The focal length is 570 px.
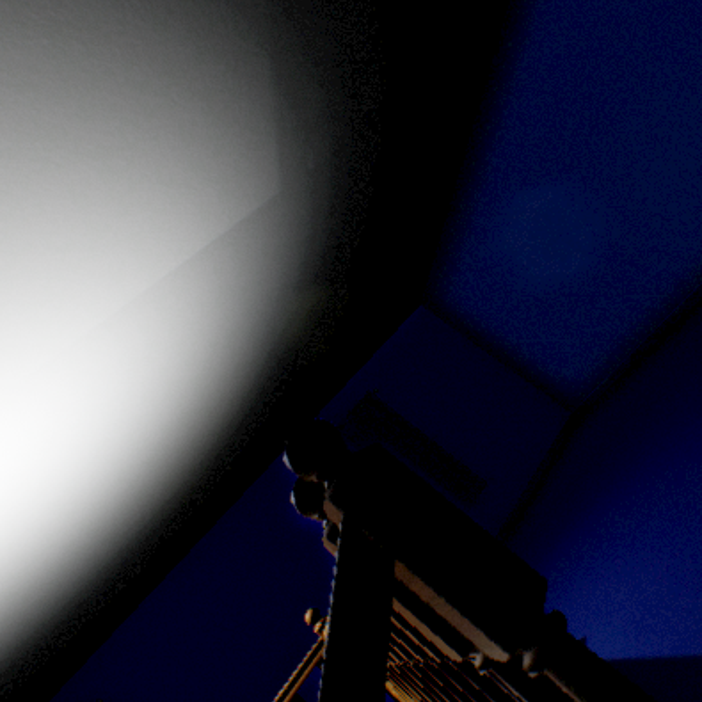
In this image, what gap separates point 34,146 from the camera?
245cm

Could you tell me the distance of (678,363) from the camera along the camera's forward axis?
5.00 metres

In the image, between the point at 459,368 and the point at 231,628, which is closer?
the point at 231,628

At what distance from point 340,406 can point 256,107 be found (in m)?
6.14

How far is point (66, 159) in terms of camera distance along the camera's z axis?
260 centimetres

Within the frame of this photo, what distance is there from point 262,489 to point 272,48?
6450 millimetres

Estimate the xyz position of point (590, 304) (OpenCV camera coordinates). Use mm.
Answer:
(3149, -621, 7071)

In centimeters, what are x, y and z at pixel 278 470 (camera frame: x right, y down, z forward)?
(-97, 162, 853)

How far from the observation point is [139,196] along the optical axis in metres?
3.08

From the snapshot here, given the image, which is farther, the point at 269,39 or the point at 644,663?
the point at 269,39

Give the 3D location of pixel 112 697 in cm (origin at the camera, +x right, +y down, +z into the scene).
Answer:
(-261, 383, 733)

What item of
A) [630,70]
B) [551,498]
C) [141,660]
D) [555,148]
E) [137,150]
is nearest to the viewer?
[137,150]

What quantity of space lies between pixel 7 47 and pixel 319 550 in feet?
23.2

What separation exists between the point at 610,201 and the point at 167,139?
4.73m

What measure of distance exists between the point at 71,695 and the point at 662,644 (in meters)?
7.09

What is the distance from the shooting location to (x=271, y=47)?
3.05 m

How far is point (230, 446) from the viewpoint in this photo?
22.0ft

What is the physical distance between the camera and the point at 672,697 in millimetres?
2078

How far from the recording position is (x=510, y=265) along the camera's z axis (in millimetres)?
7594

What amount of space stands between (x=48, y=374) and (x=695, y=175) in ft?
18.0

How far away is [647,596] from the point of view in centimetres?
275

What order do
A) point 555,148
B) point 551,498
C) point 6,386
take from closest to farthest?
point 6,386 → point 555,148 → point 551,498

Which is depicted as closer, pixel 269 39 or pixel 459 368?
pixel 269 39
